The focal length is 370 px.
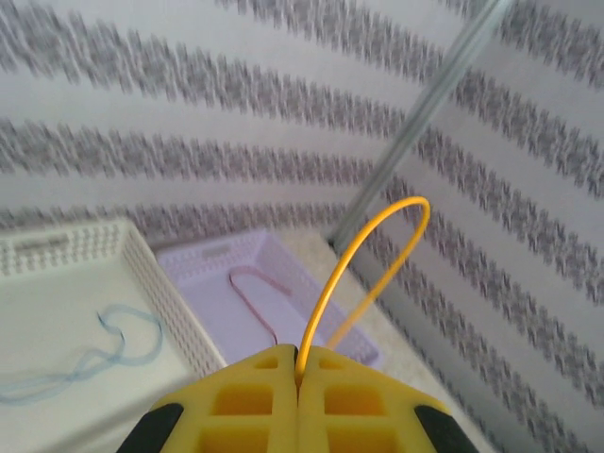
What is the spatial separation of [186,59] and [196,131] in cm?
11.1

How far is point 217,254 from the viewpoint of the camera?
68.4 centimetres

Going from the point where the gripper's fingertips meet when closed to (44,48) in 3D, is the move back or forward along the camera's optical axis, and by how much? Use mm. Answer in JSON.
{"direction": "forward", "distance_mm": 300}

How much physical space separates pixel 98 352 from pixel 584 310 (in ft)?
2.563

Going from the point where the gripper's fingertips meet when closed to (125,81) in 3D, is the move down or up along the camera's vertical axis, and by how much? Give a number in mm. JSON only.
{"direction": "up", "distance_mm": 220}

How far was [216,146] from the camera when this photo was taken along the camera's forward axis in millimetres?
610

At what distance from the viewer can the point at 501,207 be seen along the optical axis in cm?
72.2

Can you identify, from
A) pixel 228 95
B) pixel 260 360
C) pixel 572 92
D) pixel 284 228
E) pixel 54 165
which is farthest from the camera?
pixel 284 228

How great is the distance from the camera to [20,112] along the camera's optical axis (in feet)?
1.386

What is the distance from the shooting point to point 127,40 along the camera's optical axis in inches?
16.97

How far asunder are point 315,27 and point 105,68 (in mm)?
304

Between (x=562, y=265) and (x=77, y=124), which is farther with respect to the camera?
(x=562, y=265)

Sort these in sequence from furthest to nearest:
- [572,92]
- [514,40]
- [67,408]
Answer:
[514,40] > [572,92] > [67,408]

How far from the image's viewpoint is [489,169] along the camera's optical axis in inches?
28.89

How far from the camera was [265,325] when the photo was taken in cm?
67.0

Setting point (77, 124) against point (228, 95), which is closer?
point (77, 124)

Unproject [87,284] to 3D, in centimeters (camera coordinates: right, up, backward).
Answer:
(-32.5, -8.6, -57.5)

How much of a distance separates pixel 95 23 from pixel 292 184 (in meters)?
0.455

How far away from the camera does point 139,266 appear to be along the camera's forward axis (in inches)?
23.65

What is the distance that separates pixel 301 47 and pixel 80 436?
0.596 m

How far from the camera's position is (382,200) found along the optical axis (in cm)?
92.6

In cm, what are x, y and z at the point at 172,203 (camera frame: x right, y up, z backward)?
(-21.4, 4.5, -64.2)

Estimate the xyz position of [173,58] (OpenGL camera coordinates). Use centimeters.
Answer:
(-15.8, 22.1, -47.4)

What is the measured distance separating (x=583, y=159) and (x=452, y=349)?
1.481 ft

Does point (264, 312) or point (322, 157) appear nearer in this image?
point (264, 312)

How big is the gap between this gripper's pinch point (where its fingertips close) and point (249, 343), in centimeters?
56.3

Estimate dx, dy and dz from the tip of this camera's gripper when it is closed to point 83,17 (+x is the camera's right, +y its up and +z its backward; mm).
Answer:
(-228, 261, -299)
